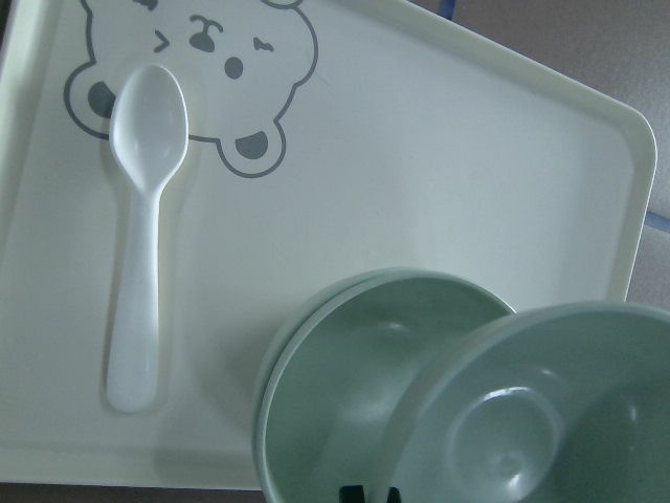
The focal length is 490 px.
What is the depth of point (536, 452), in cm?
20.6
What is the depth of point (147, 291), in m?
0.228
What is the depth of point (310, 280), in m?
0.264
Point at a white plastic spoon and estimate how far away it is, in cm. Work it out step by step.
Pixel: (150, 123)
Edge pixels: (144, 407), (150, 65)
Size in the image = √((150 - 144)² + (407 - 65)²) = 342 px
Physical size ≈ 16.0 cm
Depth = focal length · physical size / size in the image = 490 · 16.0 / 342 = 22.9 cm
